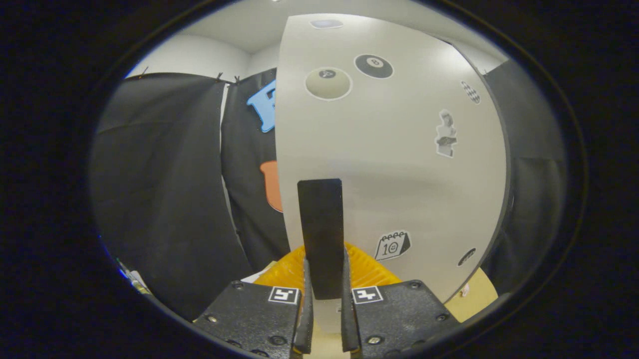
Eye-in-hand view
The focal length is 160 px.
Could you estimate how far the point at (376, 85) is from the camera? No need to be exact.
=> roughly 14 cm
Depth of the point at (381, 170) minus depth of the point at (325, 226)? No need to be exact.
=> roughly 4 cm
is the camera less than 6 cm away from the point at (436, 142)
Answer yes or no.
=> no
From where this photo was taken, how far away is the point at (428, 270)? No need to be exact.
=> roughly 17 cm
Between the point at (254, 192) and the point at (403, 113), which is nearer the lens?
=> the point at (403, 113)
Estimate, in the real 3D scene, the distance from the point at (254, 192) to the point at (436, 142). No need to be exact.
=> roughly 93 cm
